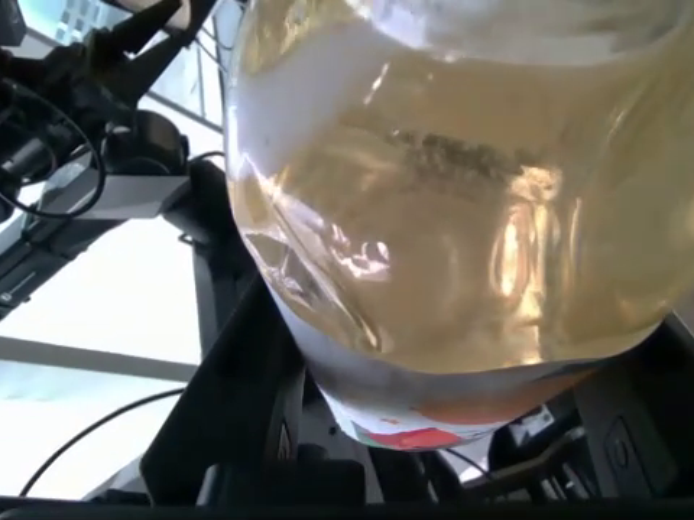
**Question:** What's the depth to the point at (44, 260)? I need it in inches. Number only.
**Answer:** 19.8

**Question:** From the camera, how far is the point at (31, 236)? I need it in inches. Number only.
**Answer:** 19.5

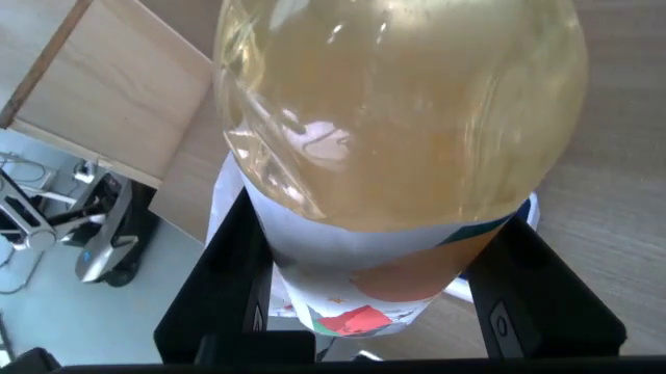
**Question:** What's the depth to the point at (136, 296)? I need it in inches. Number only.
**Answer:** 66.3

**Question:** From the camera, how far is the point at (112, 94)? I need it in inches. Number only.
**Answer:** 24.0

